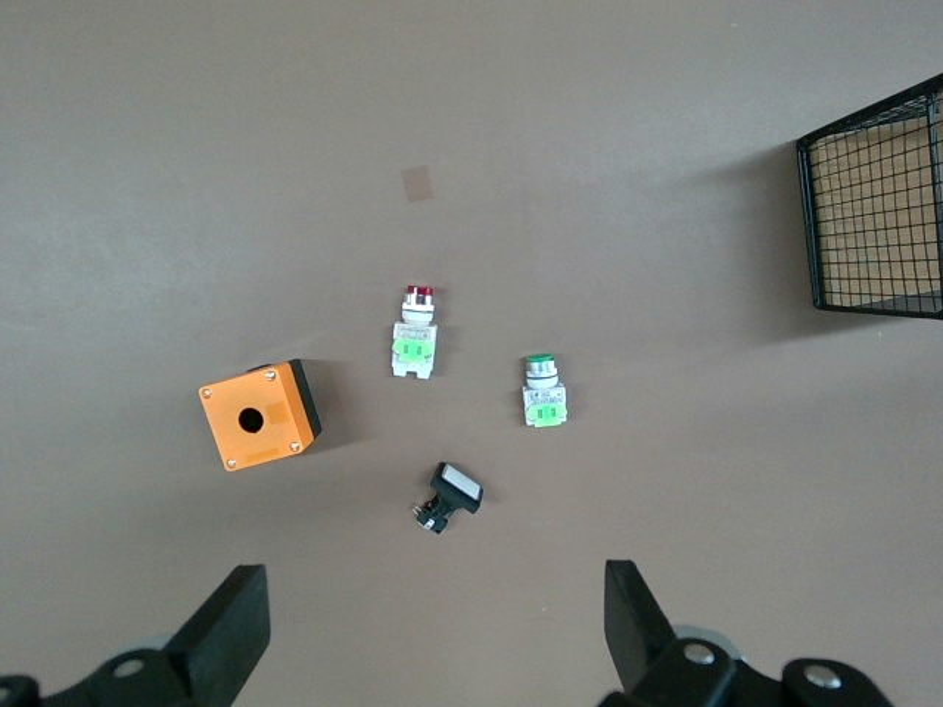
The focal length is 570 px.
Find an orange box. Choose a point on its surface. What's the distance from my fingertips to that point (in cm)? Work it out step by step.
Where the fingertips would meet: at (440, 575), depth: about 16.4 cm
Orange box: at (260, 411), depth: about 48.4 cm
Forward = object depth - fingertip depth = 48.4 - 16.4 = 32.0 cm
Right of the fingertips: about -17.3 cm
Down from the fingertips: about -1.8 cm
Total distance = sqrt(forward^2 + right^2 + down^2) = sqrt(32.0^2 + (-17.3)^2 + (-1.8)^2) = 36.4 cm
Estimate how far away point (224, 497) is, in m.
0.561
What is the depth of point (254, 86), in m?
0.504
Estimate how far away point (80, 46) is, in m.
0.500
